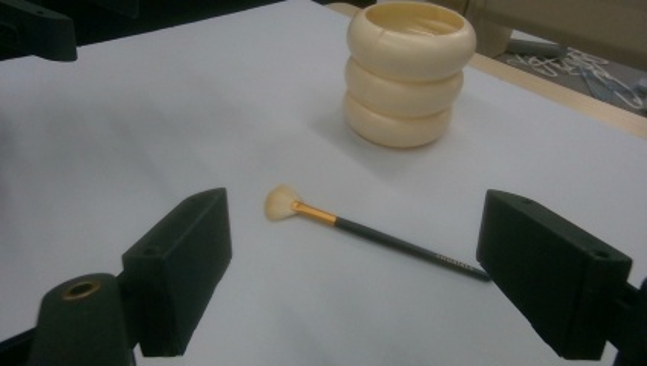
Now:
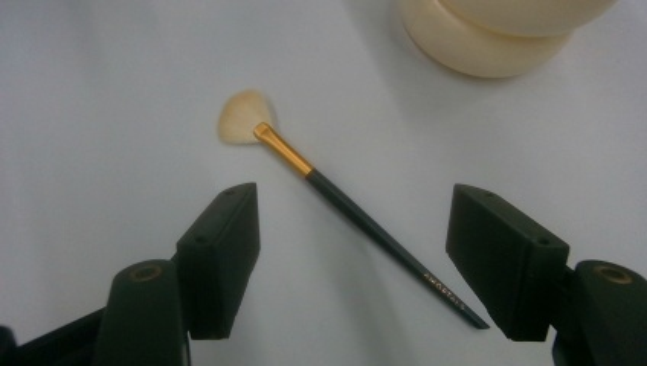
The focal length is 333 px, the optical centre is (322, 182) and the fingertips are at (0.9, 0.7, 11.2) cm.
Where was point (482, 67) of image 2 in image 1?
[413, 139]
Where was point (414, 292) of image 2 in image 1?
[427, 269]
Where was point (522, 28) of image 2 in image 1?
[423, 109]
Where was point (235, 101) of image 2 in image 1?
[273, 193]
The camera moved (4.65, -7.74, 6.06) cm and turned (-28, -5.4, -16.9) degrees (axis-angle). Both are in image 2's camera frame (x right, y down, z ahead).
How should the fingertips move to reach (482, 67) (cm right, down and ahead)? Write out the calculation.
In image 1: (413, 139)
Lens distortion: small
Without the rotation = (413, 139) rotated by (28, 5.4, 16.9) degrees = (507, -12)
Shift in y = -12 - 67 = -79 px
Pixels from centre = -12 - 182 = -194 px
Depth = (focal length × move down - pixels from centre × move ahead) / shift = (333 × (-7.74) - (-194) × 6.06) / (-79) = (-2577.42 - (-1175.64)) / (-79) = -1401.78 / (-79) = 17.7 cm
Right of the camera = (x - centre x) × depth / focal length = (482 - 322) × 17.7 / 333 = 8.5 cm
Down from the camera = (y - centre y) × depth / focal length = (67 - 182) × 17.7 / 333 = -6.1 cm
Offset = (right, down, depth) - fingertips = (8.5, -6.1, 17.7) - (0.9, 0.7, 11.2) = (7.6, -6.8, 6.5) cm
Between the fingers? no
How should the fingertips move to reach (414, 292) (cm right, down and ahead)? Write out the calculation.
In image 1: (427, 269)
Lens distortion: small
Without the rotation = (427, 269) rotated by (28, 5.4, 16.9) degrees = (453, 137)
Shift in y = 137 - 292 = -155 px
Pixels from centre = 137 - 182 = -45 px
Depth = (focal length × move down - pixels from centre × move ahead) / shift = (333 × (-7.74) - (-45) × 6.06) / (-155) = (-2577.42 - (-272.7)) / (-155) = -2304.72 / (-155) = 14.9 cm
Right of the camera = (x - centre x) × depth / focal length = (414 - 322) × 14.9 / 333 = 4.1 cm
Down from the camera = (y - centre y) × depth / focal length = (292 - 182) × 14.9 / 333 = 4.9 cm
Offset = (right, down, depth) - fingertips = (4.1, 4.9, 14.9) - (0.9, 0.7, 11.2) = (3.2, 4.2, 3.7) cm
Between the fingers? no
